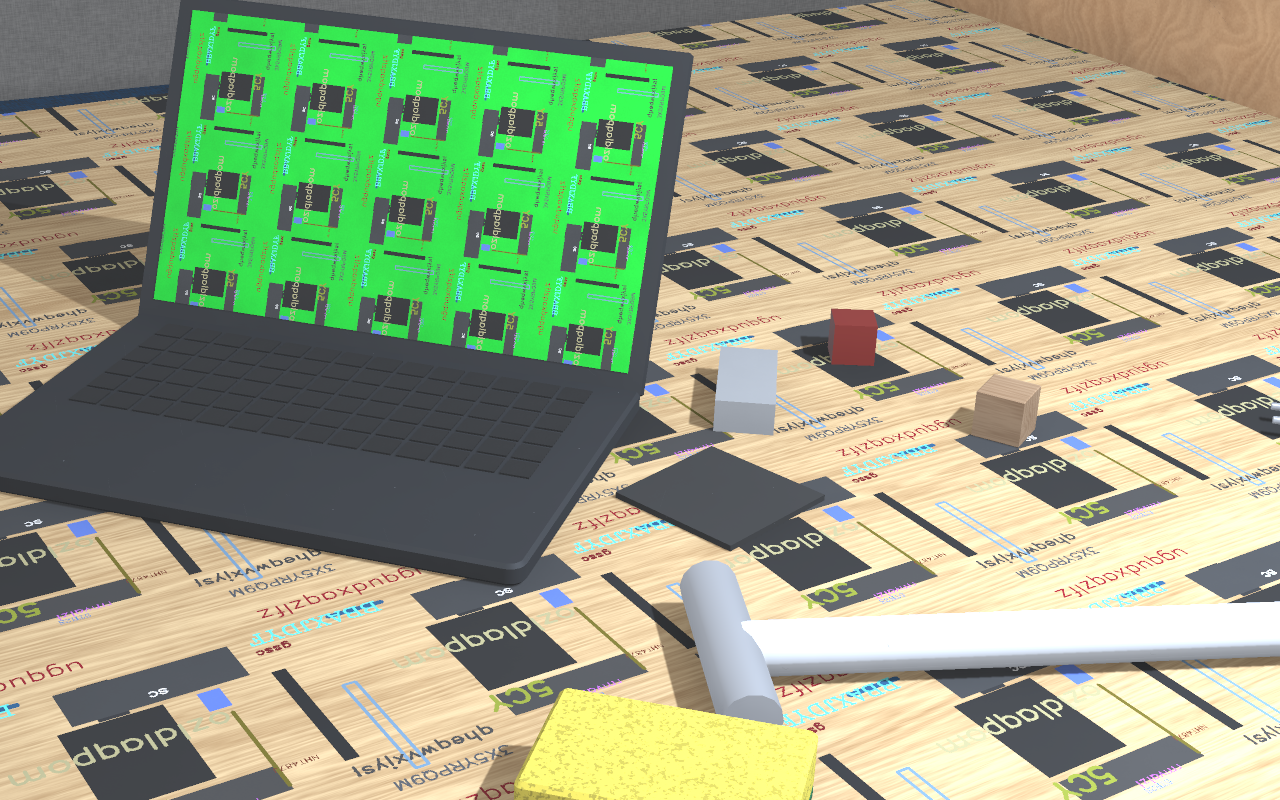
Query: Where along the depth axis is the hammer at (x=945, y=640), counting from the camera? Tell me briefly.
Result: Somewhere near 85.1 centimeters.
Query: Can you tell how far the block at (x=746, y=391) is from the camera? Tell me briefly.
Result: Estimated at 108.0 centimeters.
Query: If you stretched a string from pixel (x=142, y=219) straight to pixel (x=353, y=1), how long would it be? Answer in a sentence.
Result: That's roughly 285.1 centimeters.
Query: 240 centimeters — is the tile at (x=720, y=497) closer than that to the camera?
Result: Yes.
